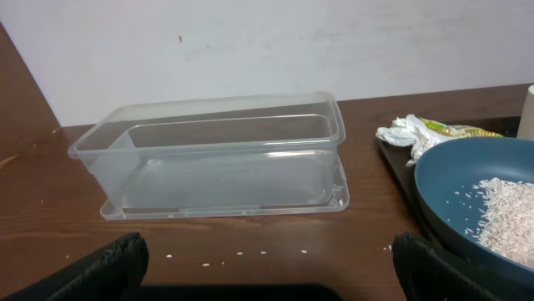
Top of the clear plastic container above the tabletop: 4.1 inches.
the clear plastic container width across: 6.5 inches.
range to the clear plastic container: 11.5 inches.
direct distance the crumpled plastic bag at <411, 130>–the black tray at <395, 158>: 1.8 inches.
